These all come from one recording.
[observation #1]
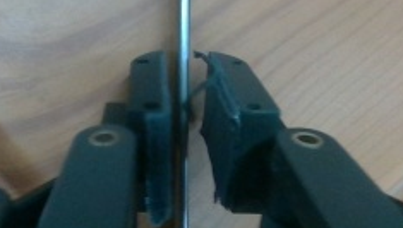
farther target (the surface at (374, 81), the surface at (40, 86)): the surface at (374, 81)
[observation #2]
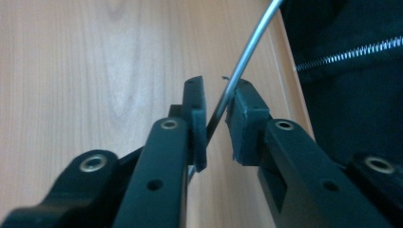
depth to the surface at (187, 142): 8 cm
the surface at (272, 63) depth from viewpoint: 17 cm
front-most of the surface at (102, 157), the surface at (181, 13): the surface at (102, 157)
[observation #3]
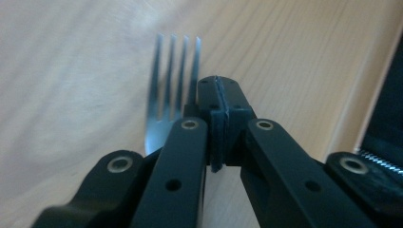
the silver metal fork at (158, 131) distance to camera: 10 cm
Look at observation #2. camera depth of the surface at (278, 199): 7 cm
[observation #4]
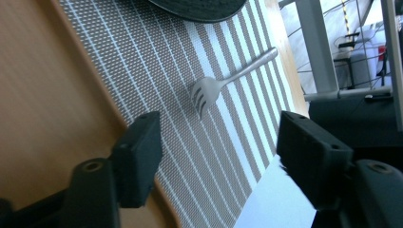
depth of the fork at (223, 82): 18 cm
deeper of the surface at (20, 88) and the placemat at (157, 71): the placemat at (157, 71)
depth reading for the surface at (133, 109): 12 cm
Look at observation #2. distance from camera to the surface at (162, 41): 18 cm
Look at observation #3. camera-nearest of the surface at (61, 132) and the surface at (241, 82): the surface at (61, 132)
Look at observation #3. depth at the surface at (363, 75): 14 cm
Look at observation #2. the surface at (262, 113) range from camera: 8 cm
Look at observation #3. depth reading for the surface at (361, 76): 14 cm
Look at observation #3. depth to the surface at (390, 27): 15 cm
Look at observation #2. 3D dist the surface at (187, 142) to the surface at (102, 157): 3 cm
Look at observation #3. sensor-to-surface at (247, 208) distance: 11 cm
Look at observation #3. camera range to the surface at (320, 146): 13 cm
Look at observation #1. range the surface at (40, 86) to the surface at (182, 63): 4 cm
